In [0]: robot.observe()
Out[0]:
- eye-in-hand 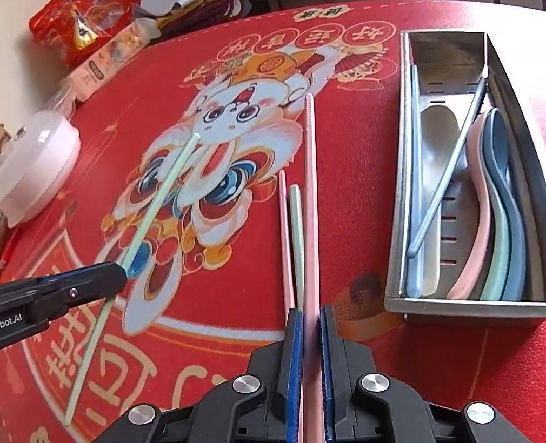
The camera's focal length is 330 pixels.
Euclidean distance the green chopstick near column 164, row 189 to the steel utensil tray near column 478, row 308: 11.8 in.
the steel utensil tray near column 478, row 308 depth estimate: 4.8 in.
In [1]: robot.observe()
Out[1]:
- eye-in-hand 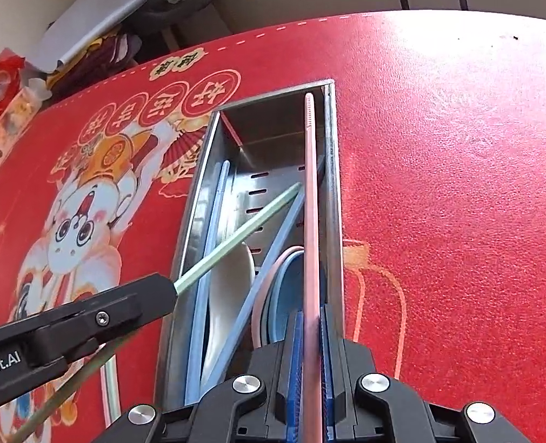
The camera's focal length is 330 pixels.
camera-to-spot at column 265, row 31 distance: 15.6 in.
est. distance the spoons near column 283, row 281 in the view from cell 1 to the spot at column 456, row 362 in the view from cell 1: 3.9 in.
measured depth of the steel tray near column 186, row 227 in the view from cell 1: 7.7 in.
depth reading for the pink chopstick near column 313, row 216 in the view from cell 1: 5.8 in.
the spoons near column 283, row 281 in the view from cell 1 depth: 6.3 in.
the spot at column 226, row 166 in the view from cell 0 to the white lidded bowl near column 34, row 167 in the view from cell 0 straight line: 13.4 in.
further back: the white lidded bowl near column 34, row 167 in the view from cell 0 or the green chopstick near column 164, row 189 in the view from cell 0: The white lidded bowl.
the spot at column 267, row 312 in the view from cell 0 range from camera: 8.3 in.
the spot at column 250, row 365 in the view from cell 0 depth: 3.5 in.
